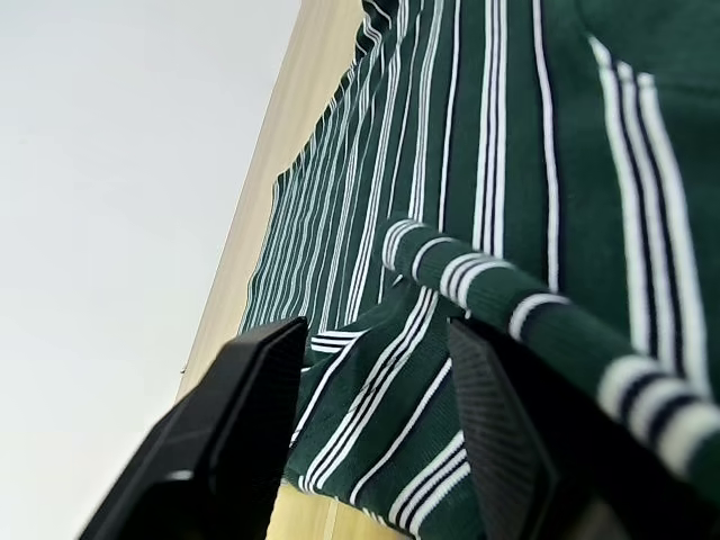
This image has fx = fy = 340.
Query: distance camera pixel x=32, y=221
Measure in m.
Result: 0.529
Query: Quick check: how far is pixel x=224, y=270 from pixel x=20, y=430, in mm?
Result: 387
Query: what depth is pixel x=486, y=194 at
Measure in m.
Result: 0.126
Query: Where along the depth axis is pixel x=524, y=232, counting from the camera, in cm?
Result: 10.7
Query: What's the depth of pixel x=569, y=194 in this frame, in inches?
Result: 3.9
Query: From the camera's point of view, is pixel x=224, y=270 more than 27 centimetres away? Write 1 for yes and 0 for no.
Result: 1
